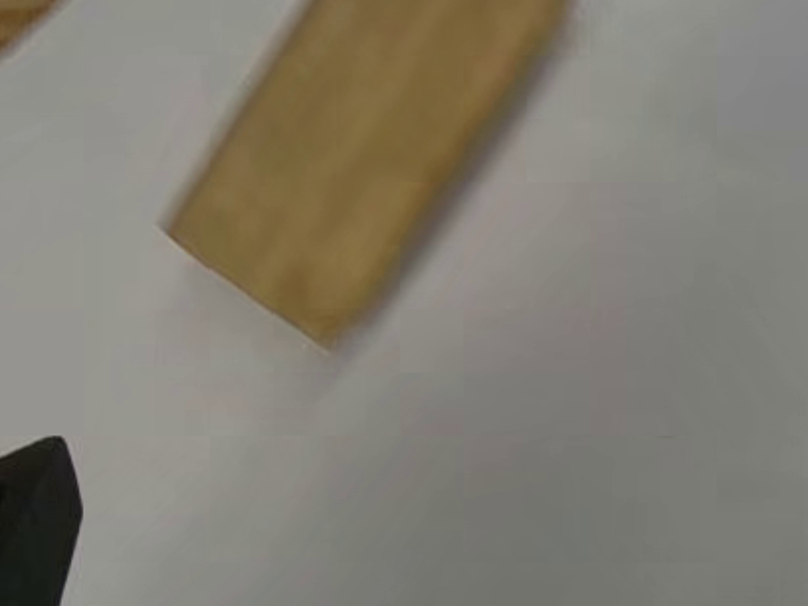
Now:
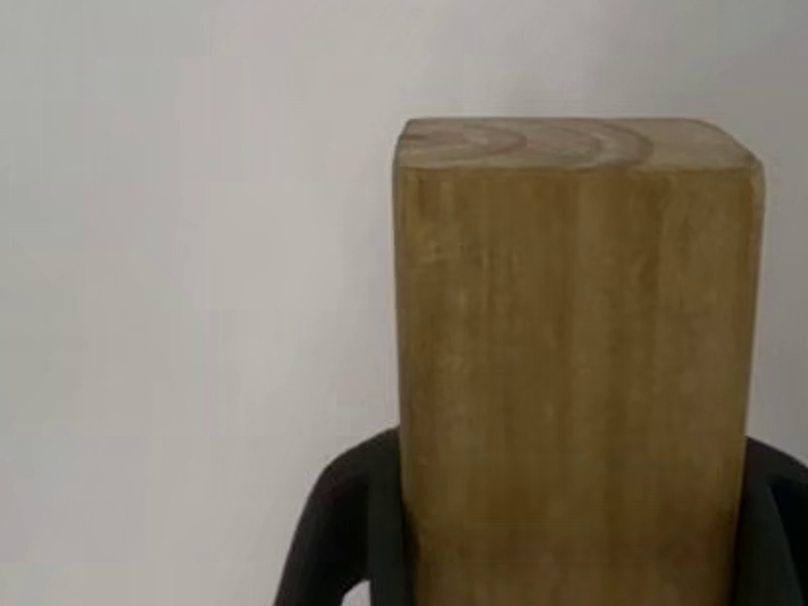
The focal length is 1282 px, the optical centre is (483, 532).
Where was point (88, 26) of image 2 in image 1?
out of view
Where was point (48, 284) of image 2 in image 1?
out of view
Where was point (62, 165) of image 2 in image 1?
out of view
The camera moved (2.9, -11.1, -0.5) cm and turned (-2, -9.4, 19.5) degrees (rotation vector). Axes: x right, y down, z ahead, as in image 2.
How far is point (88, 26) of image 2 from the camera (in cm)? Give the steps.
Match in image 1: out of view, so can't triangulate
Depth ≈ 16.7 cm
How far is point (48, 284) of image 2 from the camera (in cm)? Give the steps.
Match in image 1: out of view, so can't triangulate
Depth ≈ 18.0 cm
